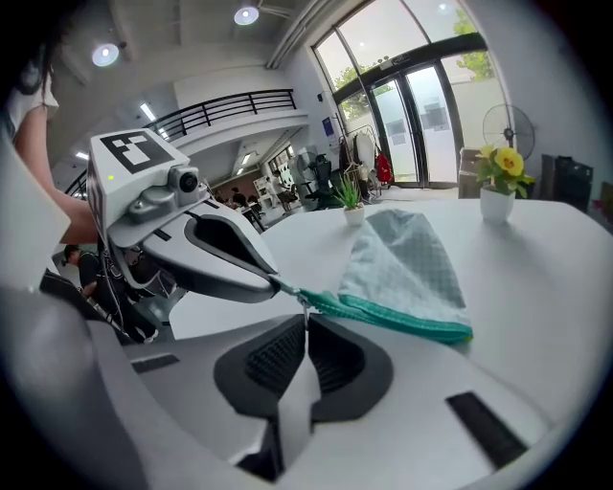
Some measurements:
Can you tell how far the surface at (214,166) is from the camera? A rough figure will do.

Estimated at 3.78 m.

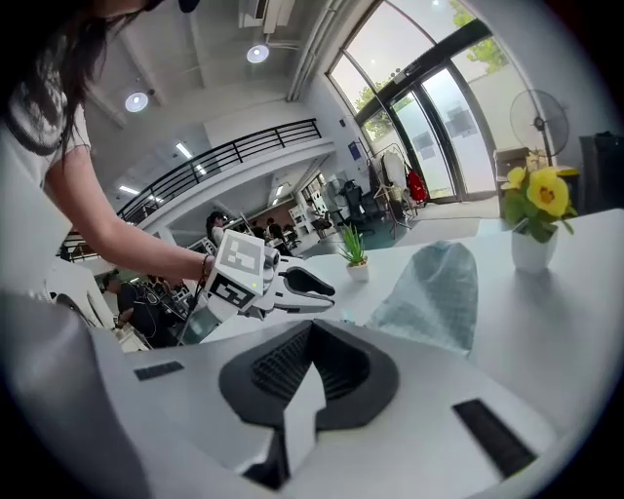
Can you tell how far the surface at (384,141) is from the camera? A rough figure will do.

Estimated at 2.82 m.

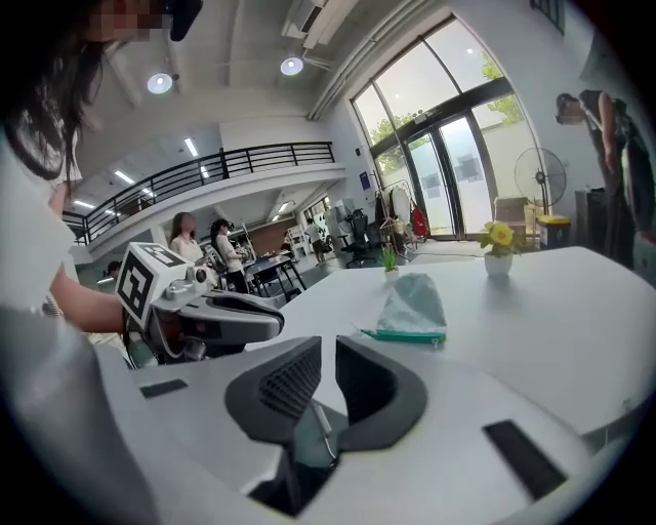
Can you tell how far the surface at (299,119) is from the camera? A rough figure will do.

Estimated at 3.79 m.

